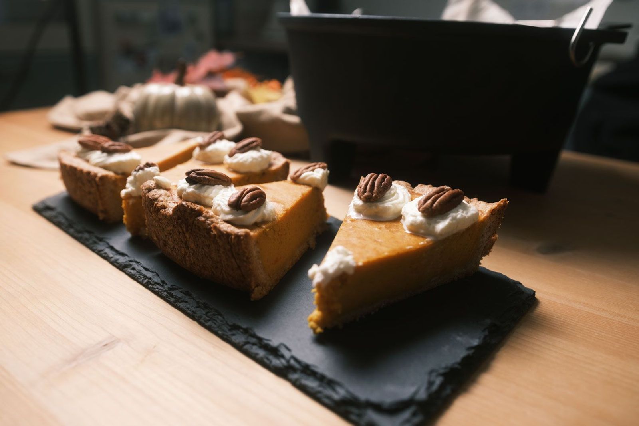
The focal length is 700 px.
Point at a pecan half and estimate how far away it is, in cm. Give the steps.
Location: (207, 177)
Edges: (187, 175), (231, 180)
Size in pixels = √((231 − 187)² + (180 − 175)²) = 44 px
Actual size ≈ 2.7 cm
Depth = focal length × actual size / size in pixels = 700 × 2.7 / 44 = 43.0 cm
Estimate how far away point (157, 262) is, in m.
0.45
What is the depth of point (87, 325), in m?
0.39
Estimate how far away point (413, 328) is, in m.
0.38
